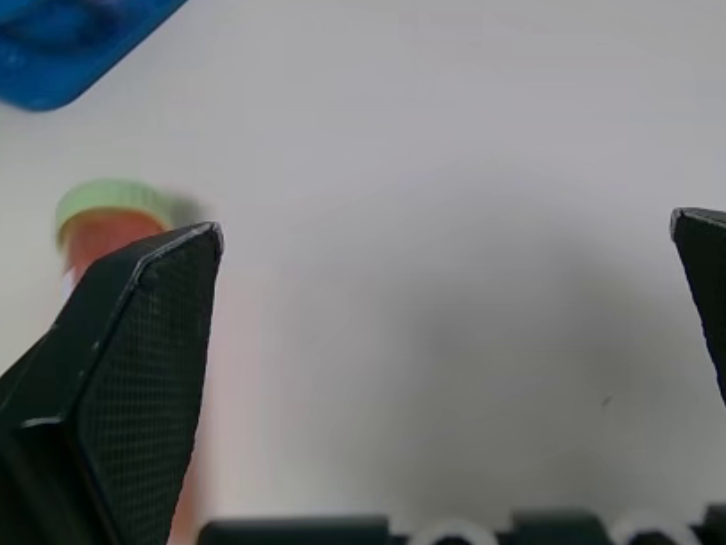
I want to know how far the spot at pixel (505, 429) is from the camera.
18.8 cm
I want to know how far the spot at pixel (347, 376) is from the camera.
20.2 cm
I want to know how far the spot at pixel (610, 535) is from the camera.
5.5 cm
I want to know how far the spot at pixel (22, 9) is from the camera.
25.0 cm
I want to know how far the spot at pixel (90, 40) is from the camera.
29.8 cm
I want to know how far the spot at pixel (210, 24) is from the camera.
31.3 cm
